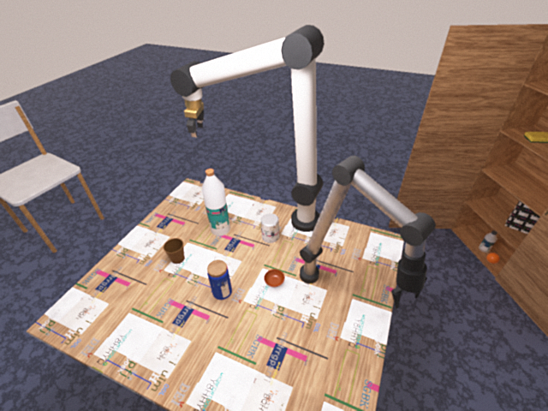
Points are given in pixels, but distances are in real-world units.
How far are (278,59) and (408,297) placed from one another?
60.61 inches

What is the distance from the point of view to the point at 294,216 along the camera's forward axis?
1.400 metres

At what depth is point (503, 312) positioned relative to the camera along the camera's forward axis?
177.1 cm

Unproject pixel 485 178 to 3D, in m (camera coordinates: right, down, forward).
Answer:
(1.329, -0.169, 1.981)

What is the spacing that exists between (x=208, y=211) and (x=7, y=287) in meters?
1.639

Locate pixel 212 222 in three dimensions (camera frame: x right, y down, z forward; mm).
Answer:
(-256, 70, 1318)

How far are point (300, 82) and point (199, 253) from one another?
76.5cm

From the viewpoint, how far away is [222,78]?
1107mm

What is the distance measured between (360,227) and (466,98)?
0.932 metres

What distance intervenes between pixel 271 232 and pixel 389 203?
2.040 feet

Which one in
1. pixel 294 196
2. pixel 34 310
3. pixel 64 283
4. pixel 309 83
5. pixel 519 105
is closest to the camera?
pixel 309 83

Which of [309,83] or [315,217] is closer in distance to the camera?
[309,83]

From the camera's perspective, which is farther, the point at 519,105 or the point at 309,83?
the point at 519,105

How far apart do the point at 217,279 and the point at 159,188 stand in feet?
6.122

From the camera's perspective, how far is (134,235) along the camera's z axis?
1.384 meters

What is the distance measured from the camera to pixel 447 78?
1.576 m

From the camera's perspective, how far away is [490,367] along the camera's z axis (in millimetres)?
1556

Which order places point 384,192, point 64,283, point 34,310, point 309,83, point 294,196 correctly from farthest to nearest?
point 64,283, point 34,310, point 294,196, point 309,83, point 384,192

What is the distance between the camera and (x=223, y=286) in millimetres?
1080

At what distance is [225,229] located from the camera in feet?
4.460

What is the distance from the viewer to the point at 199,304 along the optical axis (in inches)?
44.13

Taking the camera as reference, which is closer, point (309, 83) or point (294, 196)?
point (309, 83)

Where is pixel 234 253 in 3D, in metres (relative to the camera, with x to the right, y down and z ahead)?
(-0.163, 0.195, 1.294)
